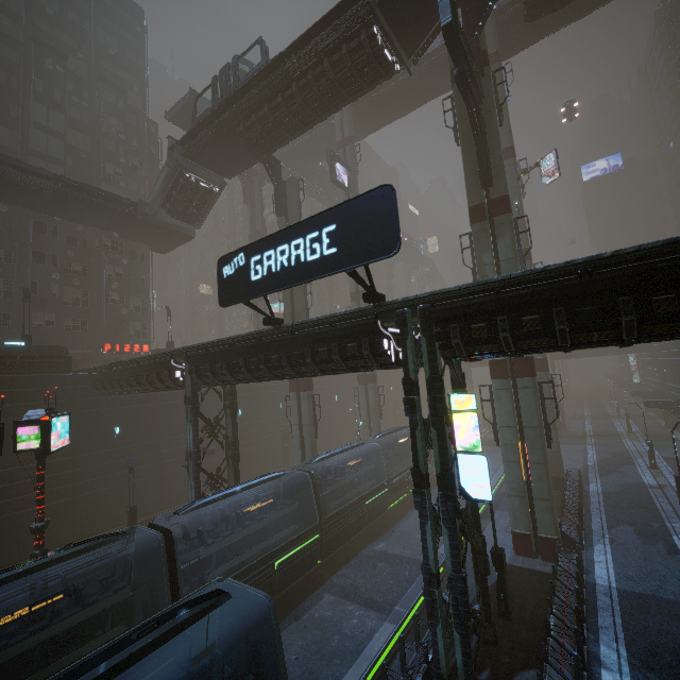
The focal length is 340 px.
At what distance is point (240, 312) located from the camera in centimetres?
7738

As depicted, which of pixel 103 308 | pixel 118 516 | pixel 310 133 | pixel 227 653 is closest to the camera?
pixel 227 653

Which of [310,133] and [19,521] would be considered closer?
[19,521]

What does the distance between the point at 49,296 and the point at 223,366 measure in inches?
1102

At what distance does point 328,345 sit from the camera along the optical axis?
13.7 m

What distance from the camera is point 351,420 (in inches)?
2119

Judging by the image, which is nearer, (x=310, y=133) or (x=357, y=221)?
(x=357, y=221)

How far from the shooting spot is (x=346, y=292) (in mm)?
76250

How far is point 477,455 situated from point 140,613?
14.0m

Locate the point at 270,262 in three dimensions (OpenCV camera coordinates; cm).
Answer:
(-239, -264, 1166)

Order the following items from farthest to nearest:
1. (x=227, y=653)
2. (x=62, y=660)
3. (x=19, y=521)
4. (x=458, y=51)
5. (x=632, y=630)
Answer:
(x=19, y=521)
(x=458, y=51)
(x=632, y=630)
(x=62, y=660)
(x=227, y=653)

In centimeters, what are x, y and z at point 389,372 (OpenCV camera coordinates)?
(965, 633, 6644)

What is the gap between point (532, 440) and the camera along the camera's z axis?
17.5m

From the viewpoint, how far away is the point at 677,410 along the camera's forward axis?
113 ft

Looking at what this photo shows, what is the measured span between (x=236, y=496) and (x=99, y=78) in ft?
160

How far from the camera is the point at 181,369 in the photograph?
19.9 m

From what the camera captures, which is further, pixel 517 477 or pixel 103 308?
pixel 103 308

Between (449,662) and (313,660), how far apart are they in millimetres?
5419

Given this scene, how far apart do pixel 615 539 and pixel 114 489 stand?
110ft

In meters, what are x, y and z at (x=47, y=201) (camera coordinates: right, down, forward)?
(-23.85, -11.30, 27.70)

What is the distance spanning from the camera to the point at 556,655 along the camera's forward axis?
424 inches

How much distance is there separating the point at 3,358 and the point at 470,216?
31.5 metres

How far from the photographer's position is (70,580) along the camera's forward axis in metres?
18.9
